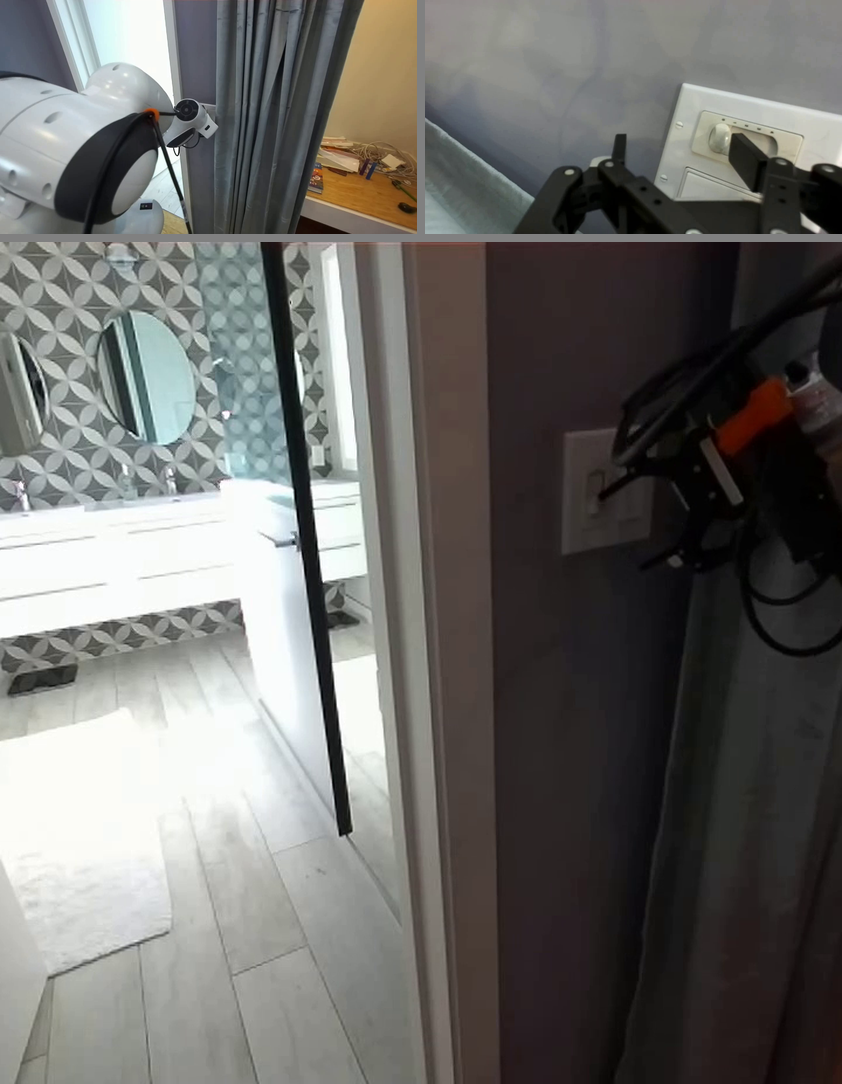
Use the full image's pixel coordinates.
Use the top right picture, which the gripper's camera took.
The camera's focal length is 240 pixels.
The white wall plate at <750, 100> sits 17.3 centimetres from the camera.
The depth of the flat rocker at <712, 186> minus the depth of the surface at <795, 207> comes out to 9.7 centimetres.
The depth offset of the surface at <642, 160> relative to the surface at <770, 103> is 5.3 centimetres.
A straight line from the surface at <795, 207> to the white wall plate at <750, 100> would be 10.4 centimetres long.
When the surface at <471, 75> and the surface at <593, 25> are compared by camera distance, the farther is the surface at <471, 75>.
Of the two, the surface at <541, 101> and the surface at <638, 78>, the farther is the surface at <541, 101>.
